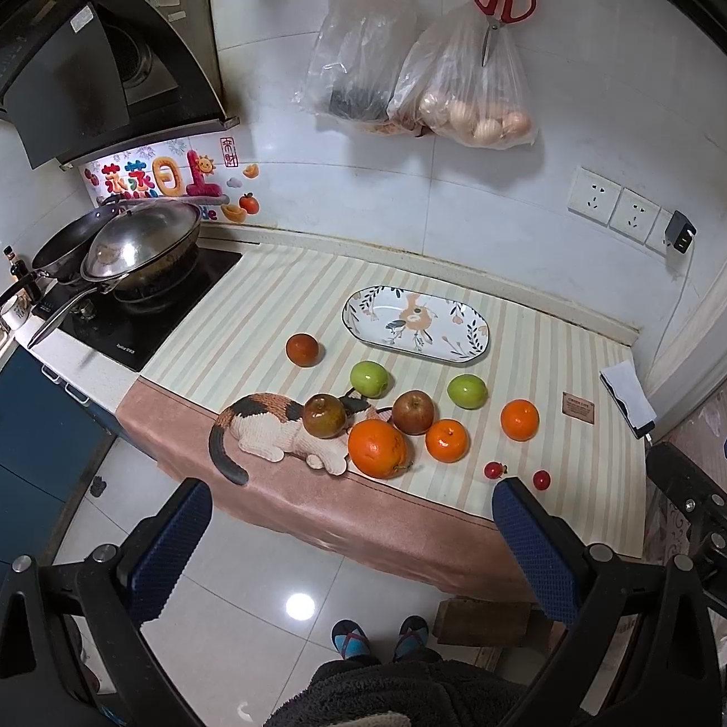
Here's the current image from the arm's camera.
To slide the wok toward the centre of the photo, which side of it should I push, left or right?
Left.

To slide the wok away from the centre of the photo, which side of it should I push, right or left?
Right.

